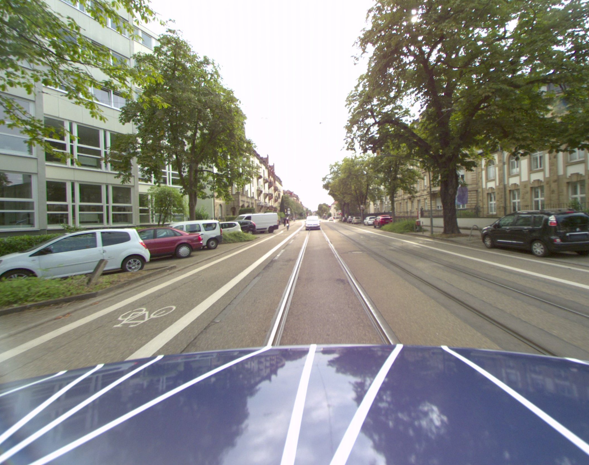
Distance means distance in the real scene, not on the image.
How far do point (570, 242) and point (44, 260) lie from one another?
15.4m

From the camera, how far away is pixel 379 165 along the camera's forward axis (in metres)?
26.1

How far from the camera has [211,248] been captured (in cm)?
1446

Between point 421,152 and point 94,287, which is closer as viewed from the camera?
point 94,287

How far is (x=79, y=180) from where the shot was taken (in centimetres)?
1692

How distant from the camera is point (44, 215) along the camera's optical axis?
14.4m

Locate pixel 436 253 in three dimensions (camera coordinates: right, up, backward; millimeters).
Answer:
(5935, -879, -10145)

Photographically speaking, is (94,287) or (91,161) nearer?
(94,287)

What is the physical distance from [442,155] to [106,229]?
22.8 m

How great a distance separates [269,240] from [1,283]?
46.4ft

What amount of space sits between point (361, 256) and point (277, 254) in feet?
13.4

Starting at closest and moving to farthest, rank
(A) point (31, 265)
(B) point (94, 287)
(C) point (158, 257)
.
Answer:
(B) point (94, 287), (A) point (31, 265), (C) point (158, 257)

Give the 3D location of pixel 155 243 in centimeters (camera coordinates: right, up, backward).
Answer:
(-549, -40, -1081)

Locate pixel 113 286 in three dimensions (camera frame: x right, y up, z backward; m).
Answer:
(-4.47, -1.34, -6.86)

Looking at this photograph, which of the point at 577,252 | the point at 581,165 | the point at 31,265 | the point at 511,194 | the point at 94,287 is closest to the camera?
the point at 94,287

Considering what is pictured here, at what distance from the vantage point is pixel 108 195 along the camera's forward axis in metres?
18.4

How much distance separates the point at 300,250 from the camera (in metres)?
13.1

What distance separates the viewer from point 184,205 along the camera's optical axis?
23117 millimetres

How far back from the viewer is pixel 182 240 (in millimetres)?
11400

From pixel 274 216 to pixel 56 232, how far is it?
17.3 m

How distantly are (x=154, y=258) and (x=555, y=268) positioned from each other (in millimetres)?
13816

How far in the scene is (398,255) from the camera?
10033 mm

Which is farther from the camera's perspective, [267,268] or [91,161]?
[91,161]
